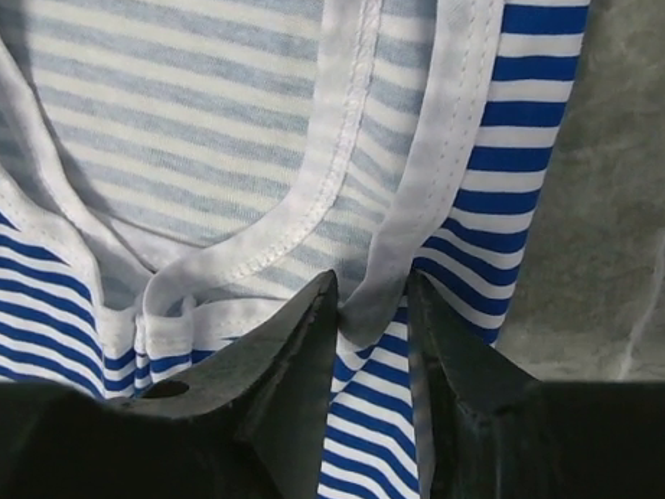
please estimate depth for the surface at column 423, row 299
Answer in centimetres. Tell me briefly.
It's 12.0 centimetres away.
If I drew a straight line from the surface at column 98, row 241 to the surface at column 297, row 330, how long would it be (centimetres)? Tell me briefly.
Best guess: 9.5 centimetres.
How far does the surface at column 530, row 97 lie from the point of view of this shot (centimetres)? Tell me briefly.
Roughly 11.6 centimetres from the viewpoint.
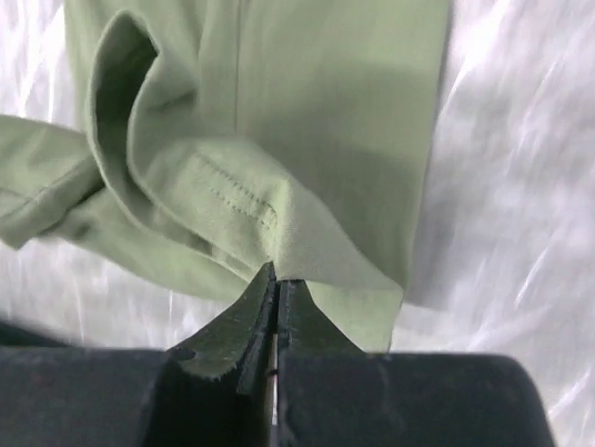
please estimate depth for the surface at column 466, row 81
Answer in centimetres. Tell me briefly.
It's 20.4 centimetres away.
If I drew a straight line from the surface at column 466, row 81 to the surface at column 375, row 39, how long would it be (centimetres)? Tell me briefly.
Best guess: 4.9 centimetres.
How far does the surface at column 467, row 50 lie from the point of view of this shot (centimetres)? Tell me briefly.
Roughly 20.0 centimetres from the viewpoint.
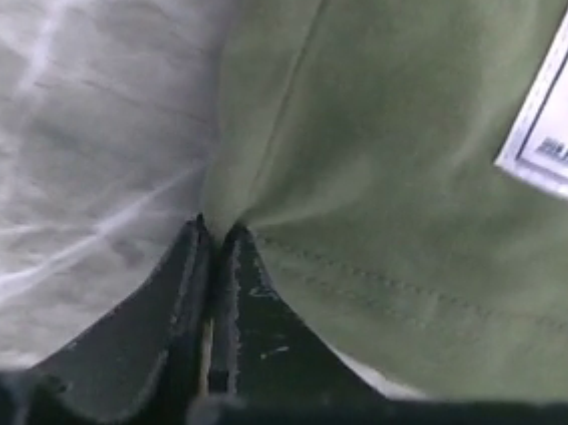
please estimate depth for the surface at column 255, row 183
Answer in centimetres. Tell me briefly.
It's 14.7 centimetres away.
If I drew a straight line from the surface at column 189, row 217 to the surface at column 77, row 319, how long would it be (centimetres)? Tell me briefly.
Best guess: 3.7 centimetres.
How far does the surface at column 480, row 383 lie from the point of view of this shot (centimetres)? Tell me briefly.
Roughly 18.2 centimetres from the viewpoint.
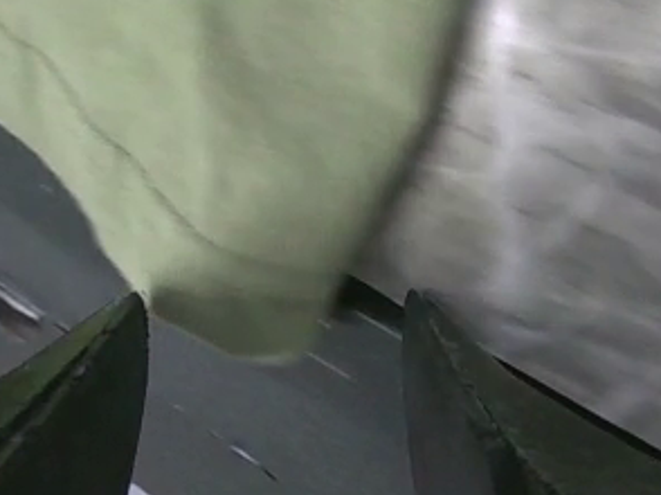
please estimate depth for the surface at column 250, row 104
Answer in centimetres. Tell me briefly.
It's 13.0 centimetres away.
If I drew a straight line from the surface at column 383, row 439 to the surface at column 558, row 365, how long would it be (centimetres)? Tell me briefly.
Best guess: 4.8 centimetres.
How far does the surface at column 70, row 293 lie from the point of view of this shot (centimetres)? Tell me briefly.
Roughly 21.6 centimetres from the viewpoint.
